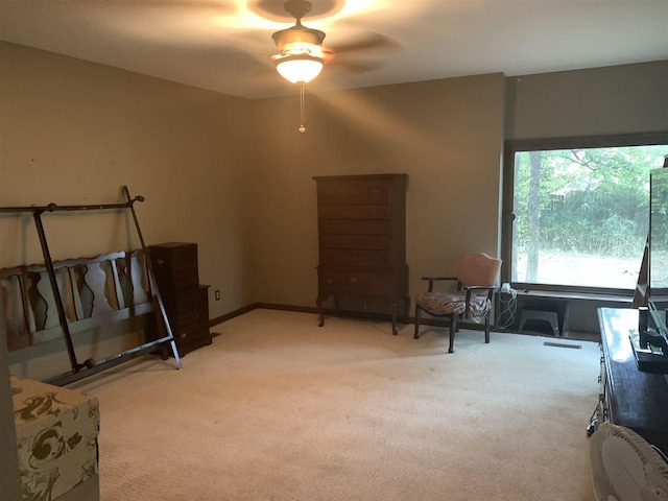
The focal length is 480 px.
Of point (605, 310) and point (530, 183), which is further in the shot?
point (530, 183)

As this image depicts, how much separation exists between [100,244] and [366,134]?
266cm

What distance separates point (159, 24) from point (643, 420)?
3.04m

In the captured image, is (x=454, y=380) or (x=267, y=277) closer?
(x=454, y=380)

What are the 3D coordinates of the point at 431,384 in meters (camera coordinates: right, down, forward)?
(0.68, 0.94, 3.35)

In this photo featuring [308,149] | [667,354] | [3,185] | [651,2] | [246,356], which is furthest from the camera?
[308,149]

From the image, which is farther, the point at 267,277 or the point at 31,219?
the point at 267,277

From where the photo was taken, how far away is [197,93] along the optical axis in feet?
15.0

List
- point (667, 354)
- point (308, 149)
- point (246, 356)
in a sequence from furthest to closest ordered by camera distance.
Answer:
point (308, 149), point (246, 356), point (667, 354)

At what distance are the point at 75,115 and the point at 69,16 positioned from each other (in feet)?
3.33

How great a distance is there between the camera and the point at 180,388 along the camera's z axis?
11.0 ft

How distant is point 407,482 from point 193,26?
2769 millimetres

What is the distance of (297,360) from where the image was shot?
152 inches

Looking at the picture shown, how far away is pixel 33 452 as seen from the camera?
57.6 inches

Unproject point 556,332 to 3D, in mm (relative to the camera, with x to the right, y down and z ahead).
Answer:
(2012, 740, 4332)

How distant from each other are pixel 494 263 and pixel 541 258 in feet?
2.08

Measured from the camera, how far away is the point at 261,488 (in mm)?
2246

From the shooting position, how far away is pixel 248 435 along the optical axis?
107 inches

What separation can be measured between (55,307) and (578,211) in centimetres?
431

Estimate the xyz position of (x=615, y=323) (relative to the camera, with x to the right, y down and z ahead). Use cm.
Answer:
(155, 40, 264)

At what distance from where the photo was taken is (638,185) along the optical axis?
4.13 meters

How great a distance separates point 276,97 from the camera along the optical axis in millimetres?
5199

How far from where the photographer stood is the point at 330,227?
465 cm
